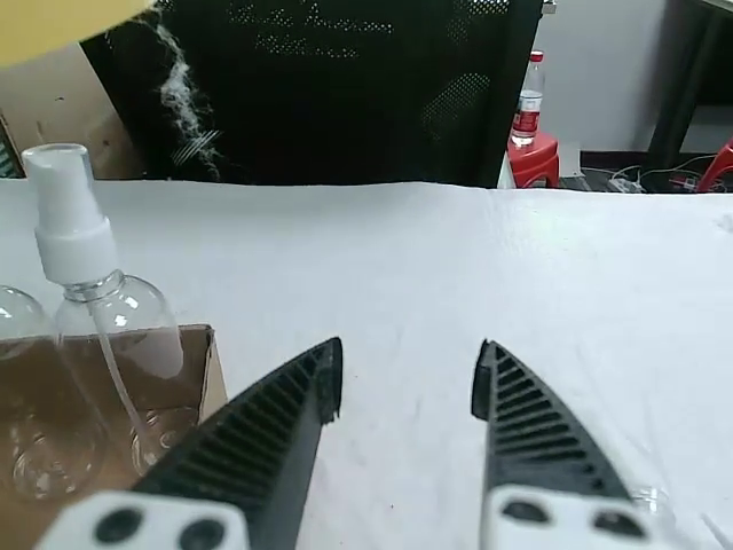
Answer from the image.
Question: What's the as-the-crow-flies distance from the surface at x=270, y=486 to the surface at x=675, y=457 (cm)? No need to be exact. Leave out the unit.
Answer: 23

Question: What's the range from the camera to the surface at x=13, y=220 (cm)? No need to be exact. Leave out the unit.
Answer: 41

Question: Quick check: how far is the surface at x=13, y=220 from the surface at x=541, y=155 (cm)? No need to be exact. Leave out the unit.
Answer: 116

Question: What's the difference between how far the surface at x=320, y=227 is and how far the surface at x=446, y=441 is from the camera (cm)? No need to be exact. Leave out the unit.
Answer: 16

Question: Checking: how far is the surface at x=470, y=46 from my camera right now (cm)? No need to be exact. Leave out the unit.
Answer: 48

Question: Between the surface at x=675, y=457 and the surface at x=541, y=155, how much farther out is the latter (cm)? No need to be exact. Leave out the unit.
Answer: 106

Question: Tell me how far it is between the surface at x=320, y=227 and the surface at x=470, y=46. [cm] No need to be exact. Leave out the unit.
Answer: 23

